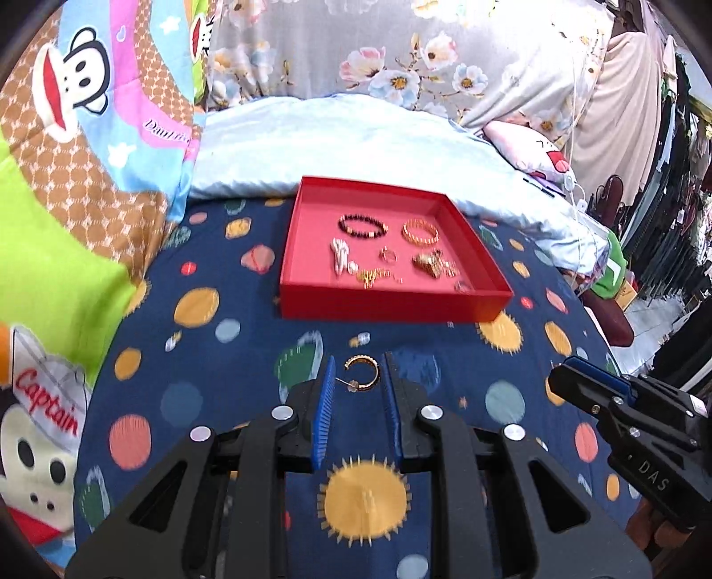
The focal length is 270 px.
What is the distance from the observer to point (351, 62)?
818 millimetres

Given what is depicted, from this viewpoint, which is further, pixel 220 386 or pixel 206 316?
pixel 206 316

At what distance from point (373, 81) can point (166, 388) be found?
1218mm

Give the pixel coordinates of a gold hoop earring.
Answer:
[364, 373]

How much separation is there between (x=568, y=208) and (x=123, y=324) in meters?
1.114

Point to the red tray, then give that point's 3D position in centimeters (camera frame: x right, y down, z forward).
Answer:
(392, 303), at (3.3, 1.3, 25.1)

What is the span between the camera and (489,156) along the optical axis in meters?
0.905

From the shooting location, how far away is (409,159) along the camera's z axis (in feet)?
1.910

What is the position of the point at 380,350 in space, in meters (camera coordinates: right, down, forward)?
(0.022, 0.057, 0.248)

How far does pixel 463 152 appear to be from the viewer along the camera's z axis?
81.2 cm

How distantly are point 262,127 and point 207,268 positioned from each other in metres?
0.531

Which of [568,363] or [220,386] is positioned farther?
[220,386]

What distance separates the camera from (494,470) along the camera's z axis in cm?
5.8

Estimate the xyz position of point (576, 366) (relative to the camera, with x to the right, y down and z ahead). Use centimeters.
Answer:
(14.0, 4.9, 12.8)

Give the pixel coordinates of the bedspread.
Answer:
(214, 356)

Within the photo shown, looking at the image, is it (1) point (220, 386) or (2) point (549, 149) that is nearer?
(1) point (220, 386)

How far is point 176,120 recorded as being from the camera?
407 mm

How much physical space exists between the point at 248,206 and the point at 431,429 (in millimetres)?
415

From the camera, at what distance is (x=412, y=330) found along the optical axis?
270 mm

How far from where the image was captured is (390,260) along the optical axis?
346mm
